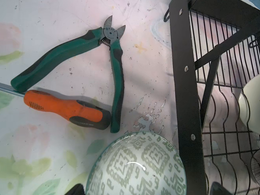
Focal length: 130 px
tool-frame up/down offset to the screwdriver @ x=68, y=110 (inches) = 0.7 up
the screwdriver @ x=68, y=110 depth along approach from the gripper tips (inches) = 3.4
the green-patterned bowl @ x=135, y=177 L/R of the gripper = left
